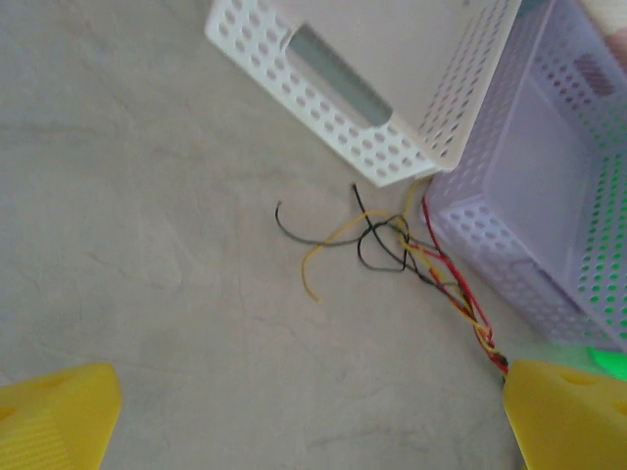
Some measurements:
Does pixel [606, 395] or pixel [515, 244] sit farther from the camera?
Pixel [515, 244] is further away.
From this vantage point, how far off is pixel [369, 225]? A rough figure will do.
Somewhere near 33 cm.
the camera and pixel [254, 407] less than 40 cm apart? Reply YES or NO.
YES
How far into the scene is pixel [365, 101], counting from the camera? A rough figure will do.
About 25 cm from the camera.
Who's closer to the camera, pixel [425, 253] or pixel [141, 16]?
Pixel [141, 16] is in front.
